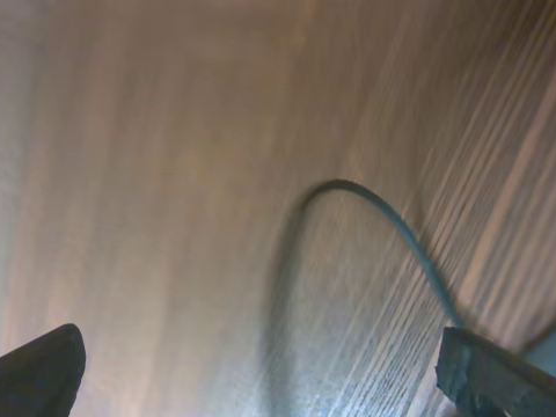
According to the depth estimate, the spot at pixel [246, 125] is 23.5 cm from the camera.
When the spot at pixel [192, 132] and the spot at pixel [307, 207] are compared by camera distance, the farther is the spot at pixel [192, 132].
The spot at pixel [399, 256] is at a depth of 17.6 cm.
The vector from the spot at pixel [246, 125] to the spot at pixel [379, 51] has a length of 9.0 cm.
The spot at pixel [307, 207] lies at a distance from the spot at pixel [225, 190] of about 6.5 cm.
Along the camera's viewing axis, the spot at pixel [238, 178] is 23.9 cm out.
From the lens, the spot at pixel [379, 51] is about 18.3 cm away.
